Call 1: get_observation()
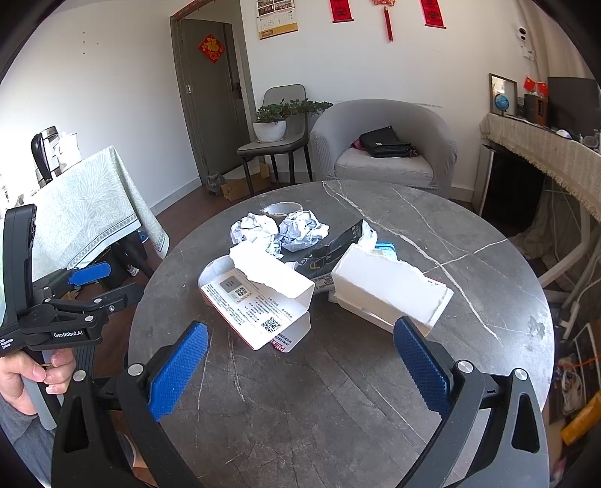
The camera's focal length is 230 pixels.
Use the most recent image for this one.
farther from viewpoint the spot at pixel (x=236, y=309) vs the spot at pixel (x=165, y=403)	the spot at pixel (x=236, y=309)
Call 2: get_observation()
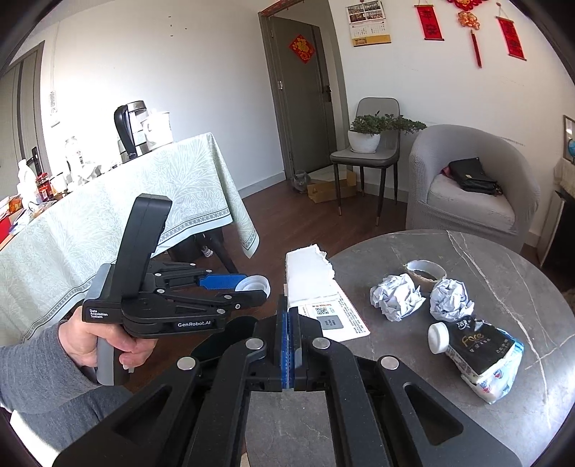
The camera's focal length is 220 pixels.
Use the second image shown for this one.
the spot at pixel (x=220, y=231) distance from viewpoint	143 cm
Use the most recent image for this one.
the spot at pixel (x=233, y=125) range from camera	184 cm
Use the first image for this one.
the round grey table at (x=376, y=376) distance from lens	14 cm
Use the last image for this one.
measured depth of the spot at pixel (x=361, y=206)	161 cm
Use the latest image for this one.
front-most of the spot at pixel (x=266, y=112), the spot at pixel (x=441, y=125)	the spot at pixel (x=441, y=125)
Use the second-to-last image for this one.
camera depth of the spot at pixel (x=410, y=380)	13 cm
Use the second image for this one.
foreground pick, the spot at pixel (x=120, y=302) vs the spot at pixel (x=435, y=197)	the spot at pixel (x=120, y=302)
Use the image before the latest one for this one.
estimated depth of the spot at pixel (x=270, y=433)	11 cm
